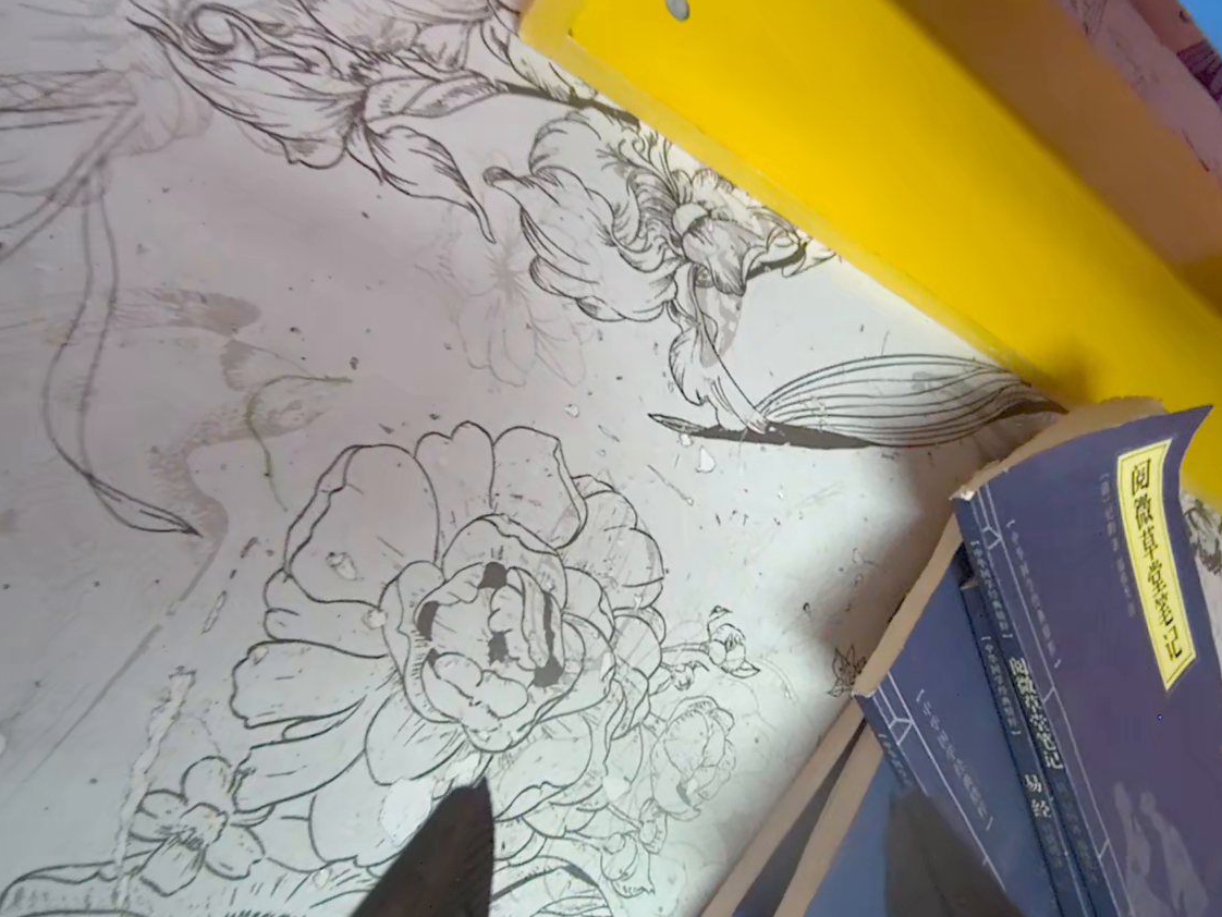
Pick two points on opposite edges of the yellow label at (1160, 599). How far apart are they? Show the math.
True size ≈ 9.1 cm
Opposite edges: (1141, 448), (1171, 686)
Size in the image = √((1171 - 1141)² + (686 - 448)²) = 240 px
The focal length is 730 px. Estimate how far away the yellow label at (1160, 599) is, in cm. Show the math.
Distance = focal length · true size / size in the image = 730 · 9.1 / 240 = 27.7 cm
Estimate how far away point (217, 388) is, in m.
0.167
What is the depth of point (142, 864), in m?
0.147
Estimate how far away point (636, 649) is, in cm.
21.2
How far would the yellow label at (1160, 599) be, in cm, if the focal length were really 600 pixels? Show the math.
Distance = focal length · true size / size in the image = 600 · 9.1 / 240 = 22.8 cm
